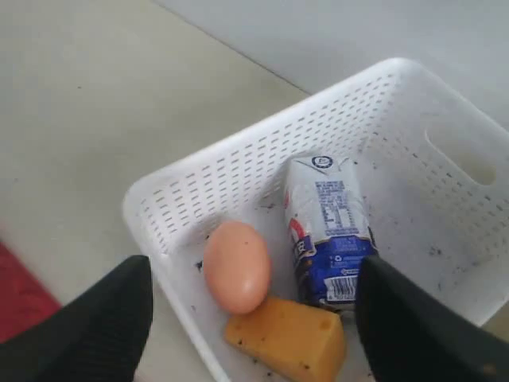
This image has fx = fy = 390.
> From this vantage point, how far off is the white basket?
290 mm
> Width across the egg, please.
39 mm
